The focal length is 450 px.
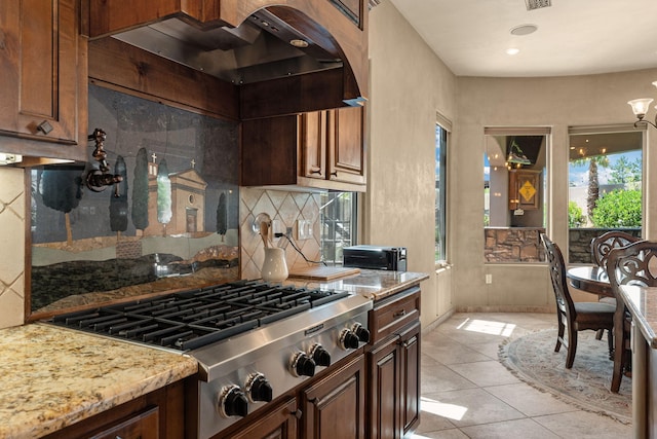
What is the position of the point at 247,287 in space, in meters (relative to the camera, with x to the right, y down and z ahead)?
(-0.35, 0.29, 1.96)

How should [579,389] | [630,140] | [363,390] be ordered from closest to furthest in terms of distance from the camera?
[363,390] → [579,389] → [630,140]

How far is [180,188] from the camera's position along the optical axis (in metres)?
1.92

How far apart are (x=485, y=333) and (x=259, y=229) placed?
3.36 m

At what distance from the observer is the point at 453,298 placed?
5.82m

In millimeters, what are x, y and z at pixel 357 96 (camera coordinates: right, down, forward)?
(124, -521, 1919)

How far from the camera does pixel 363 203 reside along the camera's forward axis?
353cm

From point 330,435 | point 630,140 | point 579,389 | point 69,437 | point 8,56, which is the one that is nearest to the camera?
point 69,437

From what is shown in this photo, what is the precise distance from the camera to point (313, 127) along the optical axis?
2.21 m

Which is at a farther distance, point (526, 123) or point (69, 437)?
point (526, 123)

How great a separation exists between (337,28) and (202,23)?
65 centimetres

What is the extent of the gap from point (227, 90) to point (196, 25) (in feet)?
3.28

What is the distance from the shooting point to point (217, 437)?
1.15 meters

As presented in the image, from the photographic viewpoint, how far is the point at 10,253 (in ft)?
4.42

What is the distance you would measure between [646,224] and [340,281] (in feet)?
16.9

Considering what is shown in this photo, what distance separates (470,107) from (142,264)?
5.16 metres

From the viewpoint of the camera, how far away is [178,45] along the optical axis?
1765mm

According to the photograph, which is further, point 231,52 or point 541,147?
point 541,147

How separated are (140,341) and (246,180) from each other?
117 cm

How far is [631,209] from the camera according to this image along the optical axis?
5.76 meters

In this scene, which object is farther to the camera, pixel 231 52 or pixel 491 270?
pixel 491 270

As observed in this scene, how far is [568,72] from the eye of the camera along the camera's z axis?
5.70 m

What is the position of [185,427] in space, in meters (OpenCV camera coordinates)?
(-0.34, 0.49, 1.08)
